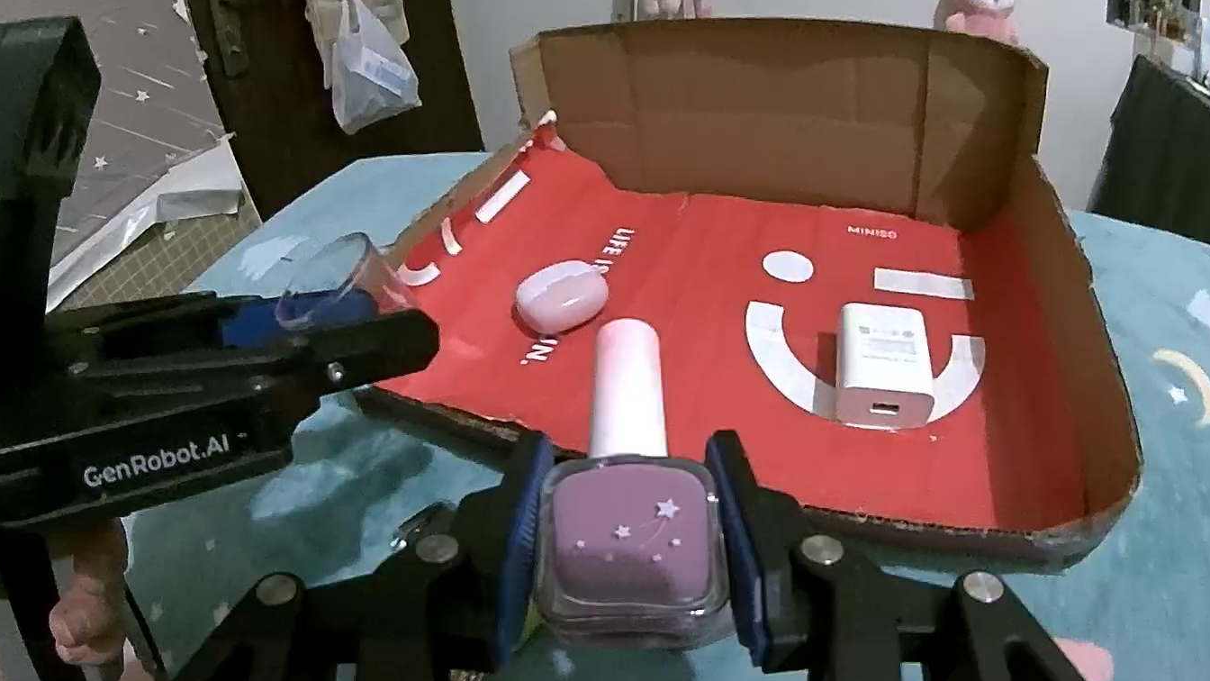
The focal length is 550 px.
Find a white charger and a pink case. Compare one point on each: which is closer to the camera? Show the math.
White charger: pixel (884, 371), depth: about 22.8 cm
Pink case: pixel (558, 296), depth: about 30.8 cm
Depths: 22.8 < 30.8
Closer to the camera: white charger
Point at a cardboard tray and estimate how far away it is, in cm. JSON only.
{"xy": [1067, 313], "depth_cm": 20.1}
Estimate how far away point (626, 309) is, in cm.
32.5
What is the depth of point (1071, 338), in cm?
19.2
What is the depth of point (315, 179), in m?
1.121
